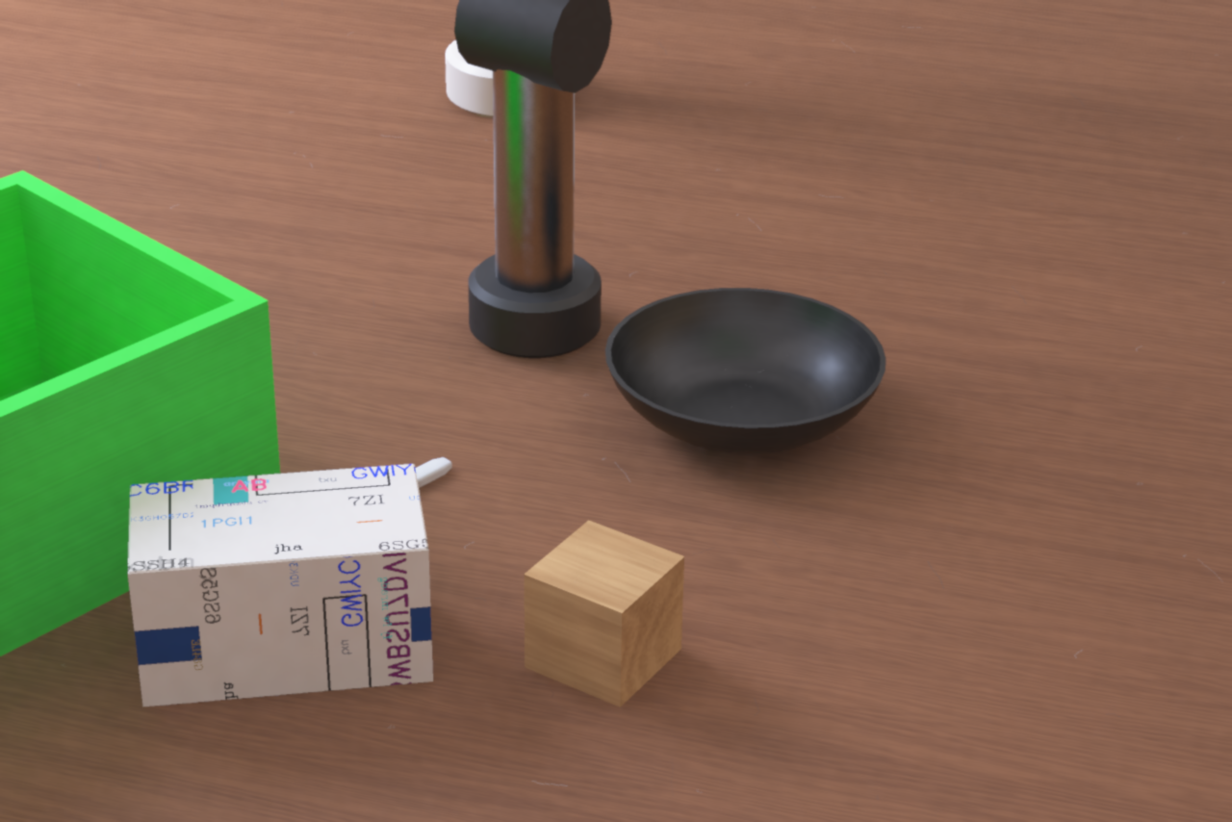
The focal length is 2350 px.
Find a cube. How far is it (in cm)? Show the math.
Pixel: (603, 612)
Edge pixels: (574, 687), (631, 536)
Apparent size = √((631 - 574)² + (687 - 536)²) = 161 px
Real size ≈ 7.2 cm
Depth = focal length × real size / apparent size = 2350 × 7.2 / 161 = 105.1 cm
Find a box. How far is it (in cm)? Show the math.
Pixel: (279, 584)
Edge pixels: (130, 596), (429, 573)
Apparent size = √((429 - 130)² + (596 - 573)²) = 300 px
Real size ≈ 12.8 cm
Depth = focal length × real size / apparent size = 2350 × 12.8 / 300 = 100.3 cm
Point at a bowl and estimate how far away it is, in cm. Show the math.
Pixel: (745, 368)
Edge pixels: (610, 371), (885, 371)
Apparent size = 885 - 610 = 275 px
Real size ≈ 14.4 cm
Depth = focal length × real size / apparent size = 2350 × 14.4 / 275 = 123.1 cm
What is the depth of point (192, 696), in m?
1.036
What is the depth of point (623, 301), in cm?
136.0
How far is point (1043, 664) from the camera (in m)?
1.071
